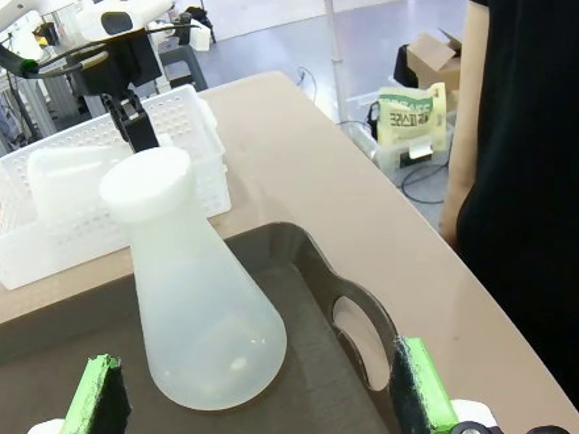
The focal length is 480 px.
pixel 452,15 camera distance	12.4 feet.
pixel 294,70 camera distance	10.3 feet.
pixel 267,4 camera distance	15.2 feet.
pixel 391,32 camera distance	11.6 feet.
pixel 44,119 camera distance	7.1 feet.
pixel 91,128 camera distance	1.9 feet.
